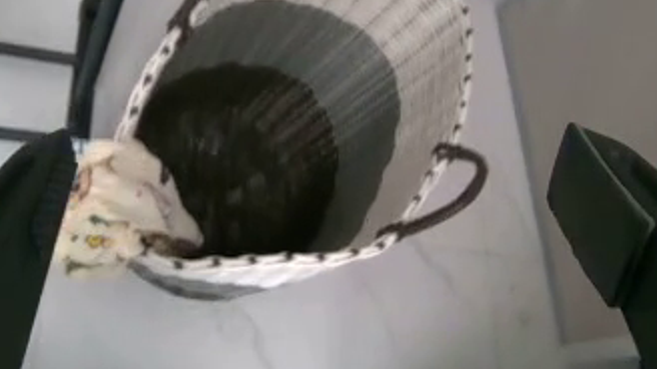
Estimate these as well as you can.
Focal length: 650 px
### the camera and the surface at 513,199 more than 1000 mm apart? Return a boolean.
True

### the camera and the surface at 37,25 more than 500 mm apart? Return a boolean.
True

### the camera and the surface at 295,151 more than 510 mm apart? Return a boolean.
True

